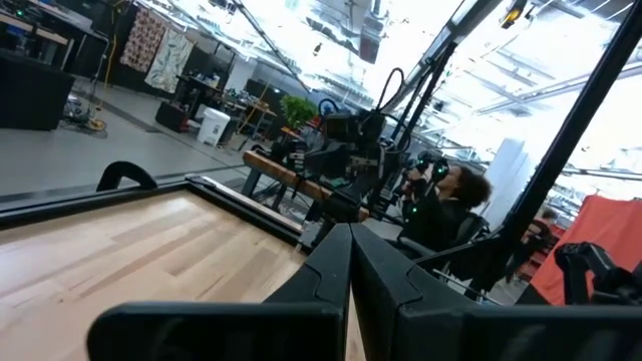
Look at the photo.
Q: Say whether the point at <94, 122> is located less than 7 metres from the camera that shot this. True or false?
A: true
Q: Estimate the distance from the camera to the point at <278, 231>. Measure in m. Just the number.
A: 0.78
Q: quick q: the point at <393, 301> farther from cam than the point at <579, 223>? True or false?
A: false
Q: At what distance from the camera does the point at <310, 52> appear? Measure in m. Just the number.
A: 5.13
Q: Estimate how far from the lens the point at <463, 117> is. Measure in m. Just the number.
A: 5.03
